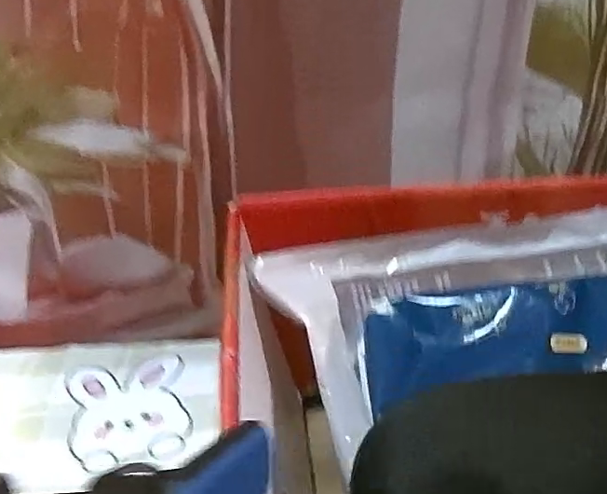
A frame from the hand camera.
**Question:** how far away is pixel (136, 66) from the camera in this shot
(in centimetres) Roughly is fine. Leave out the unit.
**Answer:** 40

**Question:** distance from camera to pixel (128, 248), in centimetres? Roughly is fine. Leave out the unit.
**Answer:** 47

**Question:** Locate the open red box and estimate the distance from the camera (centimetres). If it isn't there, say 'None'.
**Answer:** (236, 291), 25 centimeters

